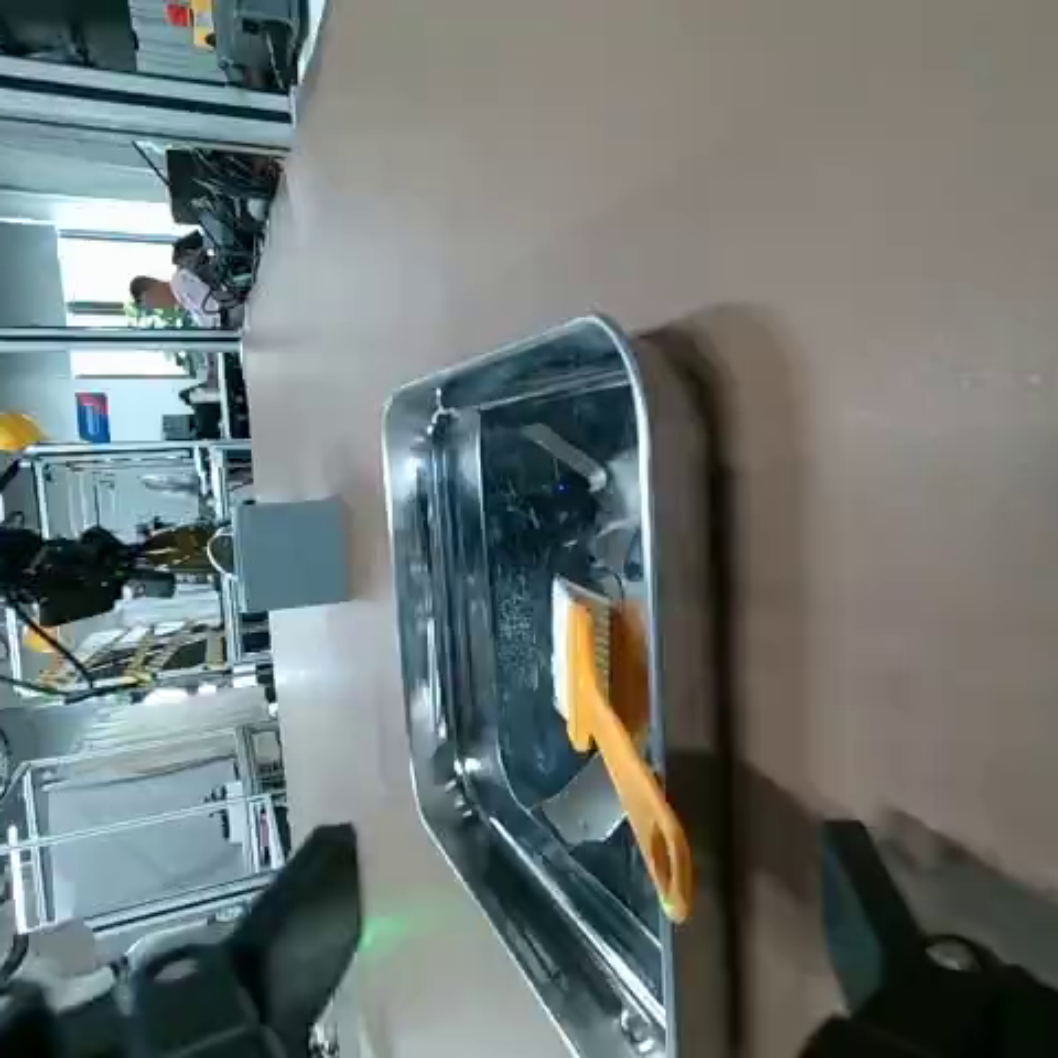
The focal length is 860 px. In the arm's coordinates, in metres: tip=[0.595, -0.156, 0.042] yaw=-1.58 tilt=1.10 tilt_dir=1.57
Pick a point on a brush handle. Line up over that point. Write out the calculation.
Brush handle: pixel (633, 770)
Where the gripper would land: (796, 782)
Error right in the image ≈ -0.027 m
Error up in the image ≈ -0.002 m
Image right, in the arm's axes = (cos(yaw), sin(yaw)) = (cos(-1.58), sin(-1.58)) = (-0.009, -1.000)
Image up, in the arm's axes = (-sin(yaw), cos(yaw)) = (1.000, -0.009)
Move = error right * image right + error up * image up = -0.027 * (-0.009, -1.000) + (-0.002) * (1.000, -0.009) = (-0.002, 0.027) m
Target = tip + move = (0.595, -0.156) + (-0.002, 0.027) = (0.593, -0.129) m
Distance to move = sqrt((-0.002)^2 + 0.027^2) = 0.027 m
Lined up already (within 0.02 m)? 0.027 >= 0.02, so no
